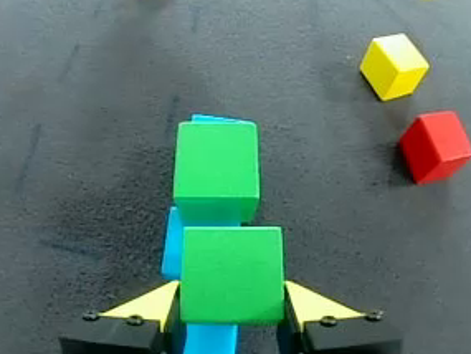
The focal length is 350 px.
1. Is the sign of range_to(the red cube at 437,146) minus range_to(the green cube at 232,263) positive or negative?
positive
2. If every pixel's x is replaced by image width minus x, does the green cube at 232,263 then sit to the right or left of the yellow cube at 392,65?
right
3. Would it be wrong to deny that the red cube at 437,146 is to the left of the green cube at 232,263, from the camera's perspective?
no
4. Which half of the photo should I crop off to remove the red cube at 437,146, left or right?
right
5. Relative to the green cube at 232,263, does the red cube at 437,146 belong to the foreground or the background of the shot?
the background
